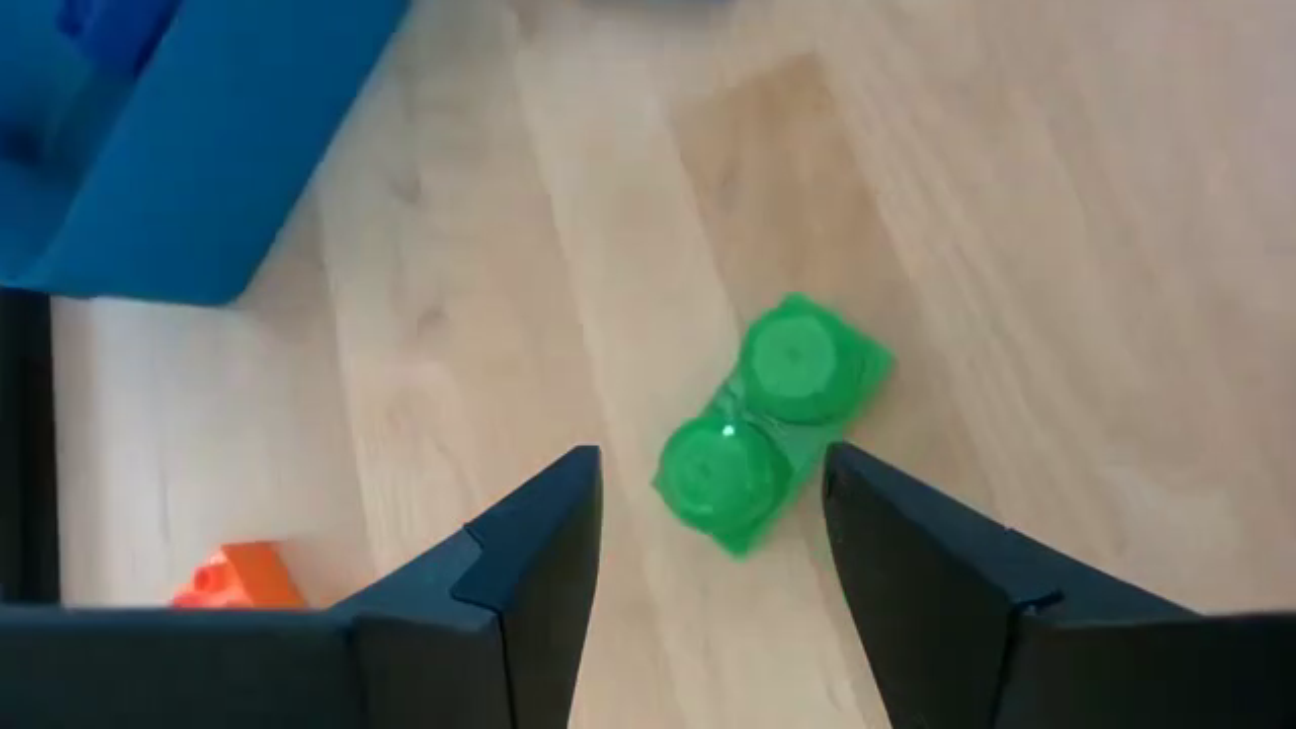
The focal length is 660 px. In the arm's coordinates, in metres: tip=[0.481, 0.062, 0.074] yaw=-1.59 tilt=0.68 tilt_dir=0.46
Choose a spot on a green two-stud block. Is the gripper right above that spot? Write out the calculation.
Green two-stud block: at (770, 414)
Spot straight below the gripper: (774, 499)
Error right in the image ≈ 0.001 m
Error up in the image ≈ 0.021 m
Image right, in the arm's axes = (cos(yaw), sin(yaw)) = (cos(-1.59), sin(-1.59)) = (-0.019, -1.000)
Image up, in the arm's axes = (-sin(yaw), cos(yaw)) = (1.000, -0.019)
Move = error right · image right + error up · image up = 0.001 · (-0.019, -1.000) + 0.021 · (1.000, -0.019) = (0.021, -0.001) m
New position = tip + move = (0.481, 0.062) + (0.021, -0.001) = (0.502, 0.061) m
Distance to move = √(0.021² + (-0.001)²) = 0.021 m
Lined up (within 0.02 m)? 0.021 ≥ 0.02, so no
